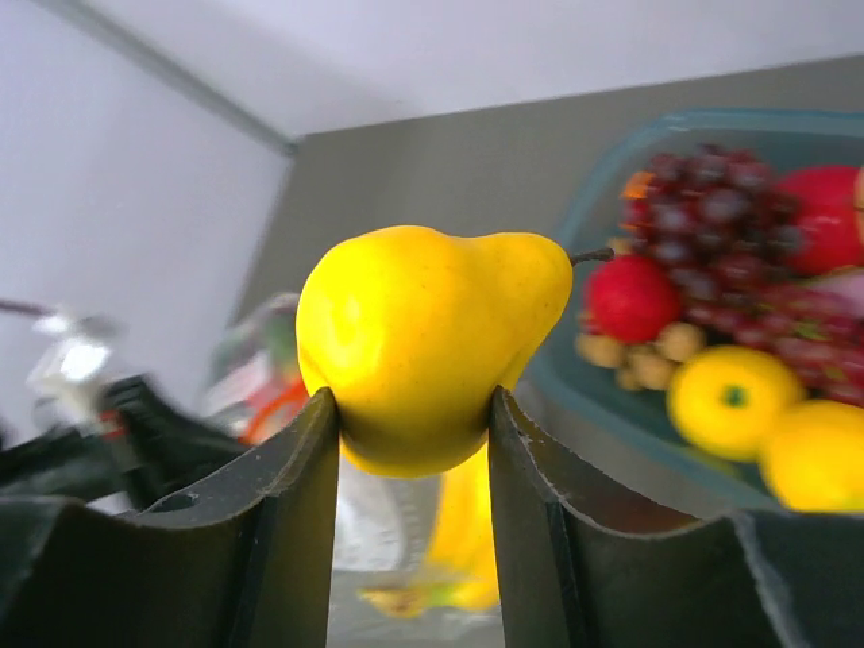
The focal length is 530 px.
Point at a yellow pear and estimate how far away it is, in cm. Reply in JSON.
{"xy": [419, 317], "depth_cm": 13.0}
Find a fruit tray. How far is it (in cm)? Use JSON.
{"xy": [793, 141], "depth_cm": 35.5}
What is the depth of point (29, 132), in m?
0.724
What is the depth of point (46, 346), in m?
0.783
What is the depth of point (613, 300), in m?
0.371
